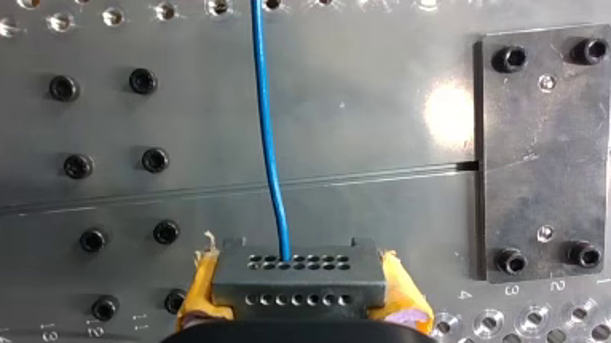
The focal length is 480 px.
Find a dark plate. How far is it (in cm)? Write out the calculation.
Pixel: (546, 152)
Opposite edges: (543, 29), (543, 278)
Apparent size = 278 - 29 = 249 px
Physical size ≈ 9.9 cm
Depth = focal length * physical size / apparent size = 480 * 9.9 / 249 = 19.1 cm
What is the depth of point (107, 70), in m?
0.185
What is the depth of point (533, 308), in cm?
20.9
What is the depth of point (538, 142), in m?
0.190
